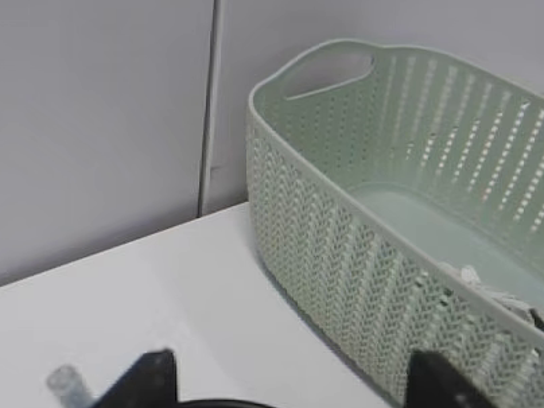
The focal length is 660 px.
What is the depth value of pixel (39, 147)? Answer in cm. 29
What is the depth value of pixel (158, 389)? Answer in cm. 10
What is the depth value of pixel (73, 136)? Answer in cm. 30
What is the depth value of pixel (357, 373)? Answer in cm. 31
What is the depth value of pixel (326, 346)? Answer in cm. 32
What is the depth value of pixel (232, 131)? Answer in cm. 36
